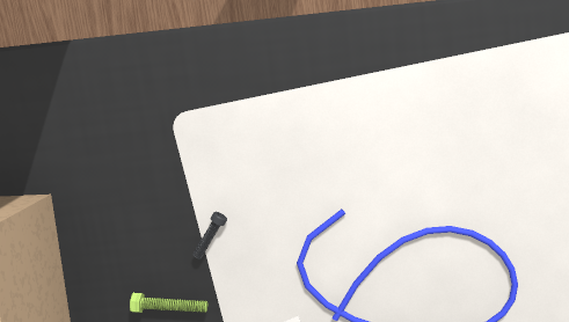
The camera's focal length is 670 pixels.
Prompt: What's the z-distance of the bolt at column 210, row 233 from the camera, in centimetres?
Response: 33.3 centimetres

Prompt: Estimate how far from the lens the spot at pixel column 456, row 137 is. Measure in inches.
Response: 12.6 inches

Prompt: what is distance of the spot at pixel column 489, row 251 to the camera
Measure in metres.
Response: 0.328 metres

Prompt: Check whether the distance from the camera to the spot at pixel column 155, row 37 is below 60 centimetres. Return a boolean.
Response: True

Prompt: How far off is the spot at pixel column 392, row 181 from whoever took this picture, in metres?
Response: 0.326 metres

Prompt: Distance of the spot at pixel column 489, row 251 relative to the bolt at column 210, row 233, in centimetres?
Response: 14.1 centimetres

